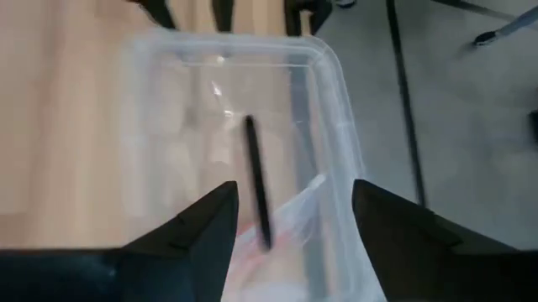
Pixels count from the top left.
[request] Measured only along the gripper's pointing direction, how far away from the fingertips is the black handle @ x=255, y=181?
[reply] Roughly 8.8 in ahead of the tips.
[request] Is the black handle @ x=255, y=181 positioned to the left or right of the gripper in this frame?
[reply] That's left.
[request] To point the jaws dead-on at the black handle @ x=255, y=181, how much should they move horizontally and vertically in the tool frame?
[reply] Move the gripper 1.0 in to the left and 4.3 in down.
